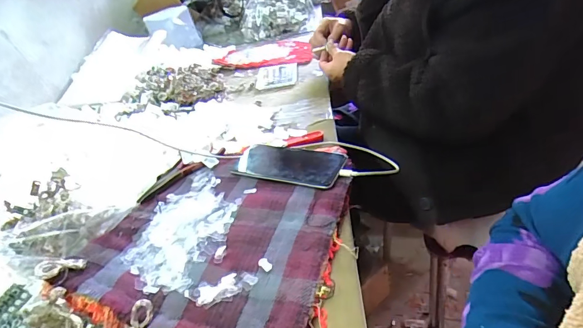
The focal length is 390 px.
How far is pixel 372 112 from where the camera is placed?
71.6 centimetres

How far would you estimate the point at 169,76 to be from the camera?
2.953ft

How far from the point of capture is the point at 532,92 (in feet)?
2.074

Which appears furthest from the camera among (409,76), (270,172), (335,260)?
(409,76)

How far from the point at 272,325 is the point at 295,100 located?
52.9 cm

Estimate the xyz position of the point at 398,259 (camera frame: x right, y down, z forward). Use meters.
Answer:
(0.367, 0.327, 1.335)

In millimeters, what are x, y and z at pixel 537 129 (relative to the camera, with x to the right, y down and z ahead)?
(434, -61, 685)

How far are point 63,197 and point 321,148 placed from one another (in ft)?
1.217

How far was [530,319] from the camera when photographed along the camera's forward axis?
0.874 ft

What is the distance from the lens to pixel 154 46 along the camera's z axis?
116.5cm

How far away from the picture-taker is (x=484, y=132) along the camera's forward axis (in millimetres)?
673

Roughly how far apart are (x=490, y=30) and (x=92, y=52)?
1034 millimetres

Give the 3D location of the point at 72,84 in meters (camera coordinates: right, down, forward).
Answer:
(-0.572, -0.207, 1.012)

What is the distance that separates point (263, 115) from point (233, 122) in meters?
0.062

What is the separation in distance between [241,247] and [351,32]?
0.619m

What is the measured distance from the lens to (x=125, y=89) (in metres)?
0.947

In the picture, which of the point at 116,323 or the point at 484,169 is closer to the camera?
the point at 116,323

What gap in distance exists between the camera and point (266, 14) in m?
1.282

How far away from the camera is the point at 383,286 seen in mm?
1168

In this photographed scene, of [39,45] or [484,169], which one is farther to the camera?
[39,45]

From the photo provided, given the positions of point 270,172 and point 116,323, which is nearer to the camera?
point 116,323

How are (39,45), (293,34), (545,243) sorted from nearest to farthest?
(545,243) < (39,45) < (293,34)

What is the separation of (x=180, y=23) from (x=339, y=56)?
27.29 inches
